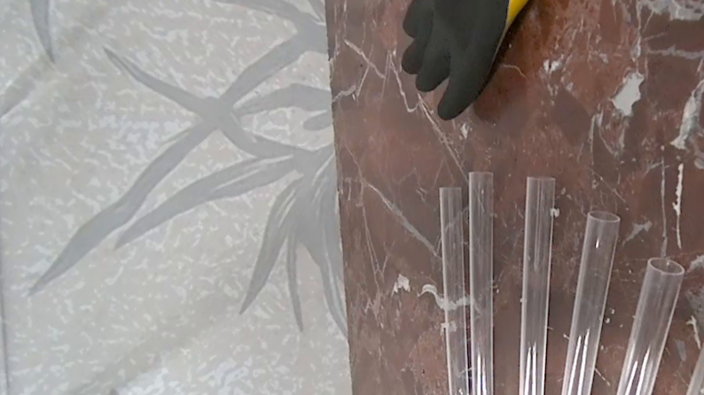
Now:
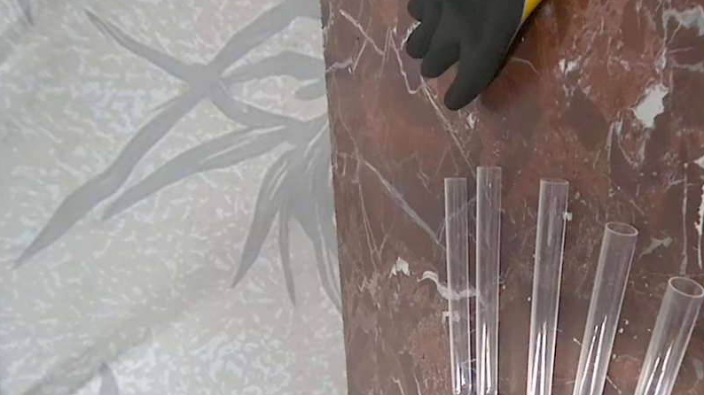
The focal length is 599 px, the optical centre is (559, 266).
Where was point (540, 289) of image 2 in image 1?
[530, 288]
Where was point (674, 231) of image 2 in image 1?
[653, 214]
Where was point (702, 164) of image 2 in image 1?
[677, 144]
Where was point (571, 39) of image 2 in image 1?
[554, 39]
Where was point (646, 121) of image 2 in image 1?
[625, 110]
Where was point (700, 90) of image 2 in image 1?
[673, 73]
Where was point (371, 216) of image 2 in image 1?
[374, 237]
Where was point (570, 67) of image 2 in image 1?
[554, 67]
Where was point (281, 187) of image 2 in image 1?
[289, 214]
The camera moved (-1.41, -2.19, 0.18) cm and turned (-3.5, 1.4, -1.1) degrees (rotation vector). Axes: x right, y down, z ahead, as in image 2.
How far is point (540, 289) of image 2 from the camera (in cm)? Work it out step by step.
In image 1: (530, 288)
Lens distortion: small
Corrected for the turn = (530, 288) rotated by (3.5, -1.4, 1.1) degrees = (515, 251)
Shift in y = 251 − 289 = -38 px
Pixels from centre = 251 − 266 = -15 px
Depth = (focal length × move down − pixels from centre × move ahead) / shift = (599 × (-2.19) − (-15) × 0.18) / (-38) = (-1311.81 − (-2.7)) / (-38) = -1309.11 / (-38) = 34.5 cm
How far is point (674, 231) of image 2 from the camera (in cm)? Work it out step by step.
In image 1: (653, 214)
Lens distortion: small
Corrected for the turn = (653, 214) rotated by (3.5, -1.4, 1.1) degrees = (640, 179)
Shift in y = 179 − 231 = -52 px
Pixels from centre = 179 − 266 = -87 px
Depth = (focal length × move down − pixels from centre × move ahead) / shift = (599 × (-2.19) − (-87) × 0.18) / (-52) = (-1311.81 − (-15.66)) / (-52) = -1296.15 / (-52) = 24.9 cm
